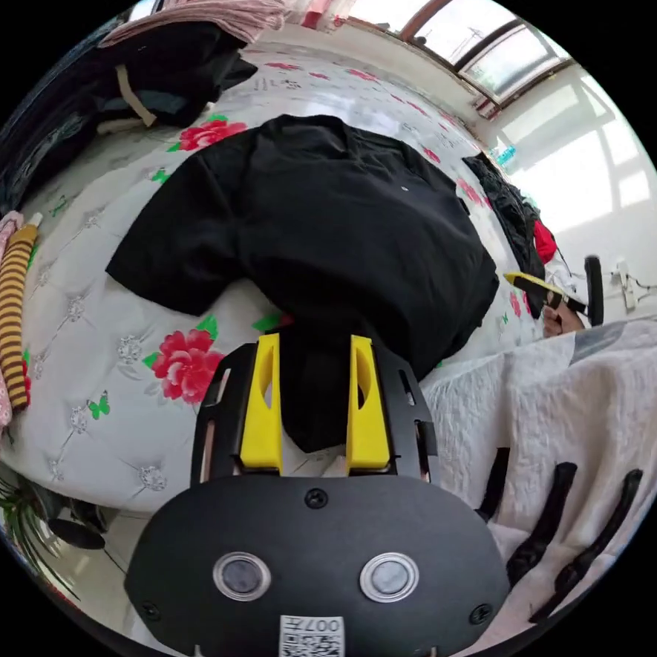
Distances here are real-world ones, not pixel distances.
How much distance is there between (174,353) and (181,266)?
0.337 feet

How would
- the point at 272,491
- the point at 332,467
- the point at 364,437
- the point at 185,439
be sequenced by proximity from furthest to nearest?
the point at 332,467 > the point at 185,439 > the point at 364,437 > the point at 272,491

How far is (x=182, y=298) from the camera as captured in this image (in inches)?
8.17

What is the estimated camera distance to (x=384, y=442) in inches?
2.57

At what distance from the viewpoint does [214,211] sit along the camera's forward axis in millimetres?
235

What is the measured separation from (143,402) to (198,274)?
163mm

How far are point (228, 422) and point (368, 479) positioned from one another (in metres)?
0.053

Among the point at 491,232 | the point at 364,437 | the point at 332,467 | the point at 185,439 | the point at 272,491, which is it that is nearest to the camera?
the point at 272,491

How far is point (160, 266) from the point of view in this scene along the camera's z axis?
0.656 ft

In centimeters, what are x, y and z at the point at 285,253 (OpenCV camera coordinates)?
(-4.5, -7.9, 20.8)

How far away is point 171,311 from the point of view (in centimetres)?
20.3

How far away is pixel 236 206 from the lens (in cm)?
24.0

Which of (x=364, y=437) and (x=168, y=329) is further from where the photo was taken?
(x=168, y=329)

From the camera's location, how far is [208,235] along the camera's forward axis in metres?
0.217

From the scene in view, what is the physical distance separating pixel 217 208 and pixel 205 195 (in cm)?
3.7

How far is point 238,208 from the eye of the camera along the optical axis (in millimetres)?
238

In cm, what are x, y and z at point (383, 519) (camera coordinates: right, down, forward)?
(1.5, 5.0, 3.9)

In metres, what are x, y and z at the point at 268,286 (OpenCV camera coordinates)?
(-0.067, -0.048, 0.223)

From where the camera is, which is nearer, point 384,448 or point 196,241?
point 384,448

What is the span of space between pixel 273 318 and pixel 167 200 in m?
0.245

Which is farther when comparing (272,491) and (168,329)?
(168,329)

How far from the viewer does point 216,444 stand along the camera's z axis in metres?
0.060

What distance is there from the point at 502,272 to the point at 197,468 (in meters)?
0.747
